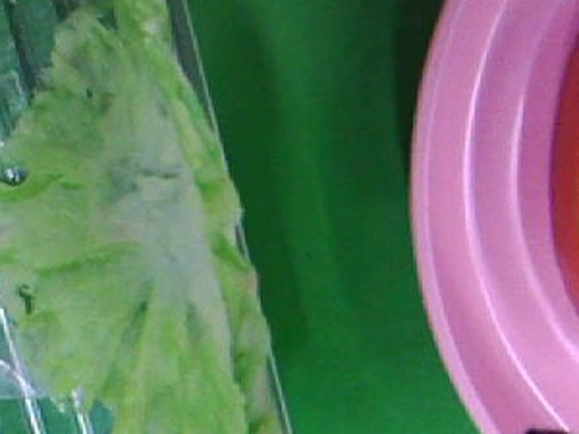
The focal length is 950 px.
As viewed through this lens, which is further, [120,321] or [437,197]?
[120,321]

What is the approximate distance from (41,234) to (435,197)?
3.51 inches

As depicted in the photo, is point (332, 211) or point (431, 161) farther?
point (332, 211)

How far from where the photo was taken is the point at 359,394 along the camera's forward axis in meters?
0.229

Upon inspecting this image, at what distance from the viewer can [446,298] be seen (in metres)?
0.199

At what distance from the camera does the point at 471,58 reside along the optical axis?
0.198 m

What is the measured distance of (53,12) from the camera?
8.32 inches

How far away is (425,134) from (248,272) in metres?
0.060

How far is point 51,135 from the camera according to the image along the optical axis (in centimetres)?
21.4

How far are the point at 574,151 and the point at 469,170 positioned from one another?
0.070 feet

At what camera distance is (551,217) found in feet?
0.708

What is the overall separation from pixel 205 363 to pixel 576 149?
9.1 centimetres

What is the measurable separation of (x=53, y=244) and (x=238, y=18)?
66 mm

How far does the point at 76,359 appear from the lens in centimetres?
22.0

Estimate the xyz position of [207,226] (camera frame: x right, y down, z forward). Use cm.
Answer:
(-1.3, 0.1, 14.5)

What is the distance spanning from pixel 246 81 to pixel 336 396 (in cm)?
7.8

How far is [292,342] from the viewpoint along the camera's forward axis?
0.741 ft

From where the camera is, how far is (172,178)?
0.215 m

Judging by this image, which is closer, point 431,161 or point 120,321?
point 431,161

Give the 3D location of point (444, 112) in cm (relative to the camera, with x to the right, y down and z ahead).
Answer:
(3.2, -2.1, 19.6)

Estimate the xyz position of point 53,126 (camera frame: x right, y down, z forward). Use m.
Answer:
(-0.053, -0.020, 0.213)
